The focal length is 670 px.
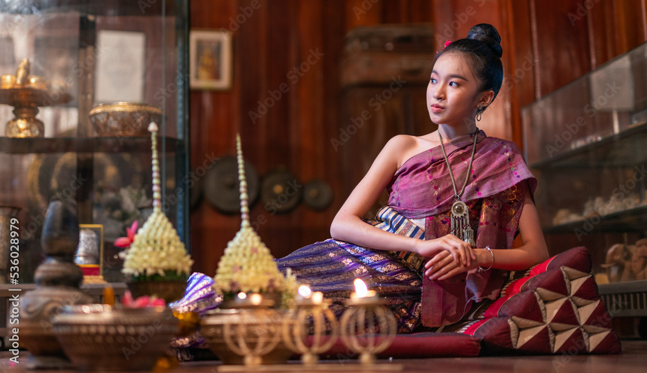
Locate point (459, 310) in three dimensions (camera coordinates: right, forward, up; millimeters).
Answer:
(414, 2045, -379)

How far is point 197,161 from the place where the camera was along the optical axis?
18.6ft

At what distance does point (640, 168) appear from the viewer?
2.96 m

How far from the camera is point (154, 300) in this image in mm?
1236

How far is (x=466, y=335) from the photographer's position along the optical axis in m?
1.80

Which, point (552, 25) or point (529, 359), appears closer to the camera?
point (529, 359)

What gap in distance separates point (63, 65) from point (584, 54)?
285cm

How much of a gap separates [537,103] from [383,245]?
1940mm

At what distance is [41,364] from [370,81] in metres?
4.65

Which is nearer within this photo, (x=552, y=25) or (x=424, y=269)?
(x=424, y=269)

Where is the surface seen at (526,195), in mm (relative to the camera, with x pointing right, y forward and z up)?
(663, 2188, -31)

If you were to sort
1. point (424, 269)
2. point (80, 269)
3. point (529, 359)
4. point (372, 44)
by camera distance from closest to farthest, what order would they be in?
point (80, 269) < point (529, 359) < point (424, 269) < point (372, 44)

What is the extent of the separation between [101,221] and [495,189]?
2.10m

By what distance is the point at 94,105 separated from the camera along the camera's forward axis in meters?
3.45

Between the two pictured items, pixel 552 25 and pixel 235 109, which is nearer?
pixel 552 25

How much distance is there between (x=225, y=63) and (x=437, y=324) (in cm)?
421

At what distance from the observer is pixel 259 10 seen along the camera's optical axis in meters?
5.98

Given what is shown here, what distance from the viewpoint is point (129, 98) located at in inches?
138

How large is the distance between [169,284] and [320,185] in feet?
14.8

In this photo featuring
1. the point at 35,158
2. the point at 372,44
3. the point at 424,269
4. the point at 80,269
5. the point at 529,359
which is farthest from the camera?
the point at 372,44

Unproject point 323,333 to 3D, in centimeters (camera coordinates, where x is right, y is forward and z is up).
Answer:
(0, 182, -40)

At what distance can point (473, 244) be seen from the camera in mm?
2062

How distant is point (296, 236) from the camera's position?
5680mm
